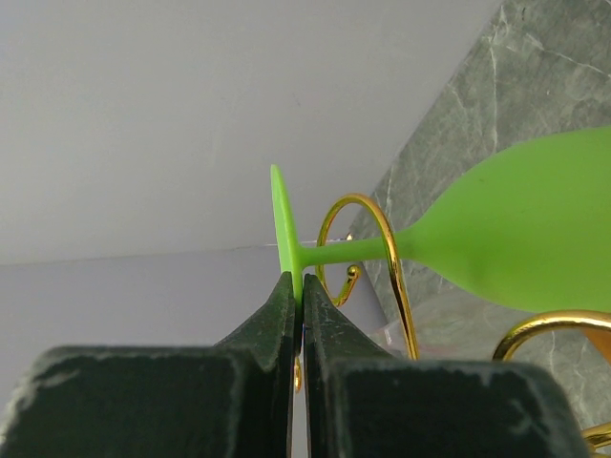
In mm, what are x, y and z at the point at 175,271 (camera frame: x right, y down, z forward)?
(-218, 68, 629)

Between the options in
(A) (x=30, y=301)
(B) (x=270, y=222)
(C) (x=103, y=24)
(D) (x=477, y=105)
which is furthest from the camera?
(B) (x=270, y=222)

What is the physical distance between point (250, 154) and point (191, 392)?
0.520 meters

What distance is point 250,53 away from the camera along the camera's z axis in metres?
0.413

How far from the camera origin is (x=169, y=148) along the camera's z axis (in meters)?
0.482

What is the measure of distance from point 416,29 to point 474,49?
0.307ft

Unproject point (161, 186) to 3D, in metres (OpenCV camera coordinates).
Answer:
(-0.203, -0.064, 0.529)

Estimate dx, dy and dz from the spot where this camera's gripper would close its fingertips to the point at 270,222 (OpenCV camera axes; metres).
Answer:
(-0.062, -0.034, 0.525)

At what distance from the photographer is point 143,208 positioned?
552mm

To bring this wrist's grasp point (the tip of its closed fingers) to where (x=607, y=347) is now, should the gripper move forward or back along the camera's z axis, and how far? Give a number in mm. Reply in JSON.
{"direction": "forward", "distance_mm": 187}

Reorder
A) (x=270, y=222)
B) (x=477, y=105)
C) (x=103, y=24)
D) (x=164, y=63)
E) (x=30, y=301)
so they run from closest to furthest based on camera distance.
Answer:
(x=103, y=24) < (x=164, y=63) < (x=477, y=105) < (x=30, y=301) < (x=270, y=222)

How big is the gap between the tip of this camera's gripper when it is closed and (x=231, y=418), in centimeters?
11.6

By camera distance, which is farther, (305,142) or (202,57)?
(305,142)

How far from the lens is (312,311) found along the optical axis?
0.326ft

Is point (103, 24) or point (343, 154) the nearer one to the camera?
point (103, 24)

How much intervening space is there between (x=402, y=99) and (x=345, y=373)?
1.815 feet

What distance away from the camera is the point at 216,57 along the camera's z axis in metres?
0.405

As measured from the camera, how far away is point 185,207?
1.894 ft

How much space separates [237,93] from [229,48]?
57 mm

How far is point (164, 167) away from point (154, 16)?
196 mm

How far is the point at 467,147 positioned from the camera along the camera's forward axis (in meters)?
0.497

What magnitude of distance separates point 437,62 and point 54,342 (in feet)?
2.108

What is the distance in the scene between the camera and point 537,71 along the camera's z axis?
0.407m

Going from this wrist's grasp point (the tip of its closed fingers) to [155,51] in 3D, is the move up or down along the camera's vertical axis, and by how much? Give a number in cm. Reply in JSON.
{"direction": "up", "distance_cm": 20.4}

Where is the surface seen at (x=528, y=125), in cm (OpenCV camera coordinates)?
(25.3, -12.0, 41.9)

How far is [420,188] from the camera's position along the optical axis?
58.0cm
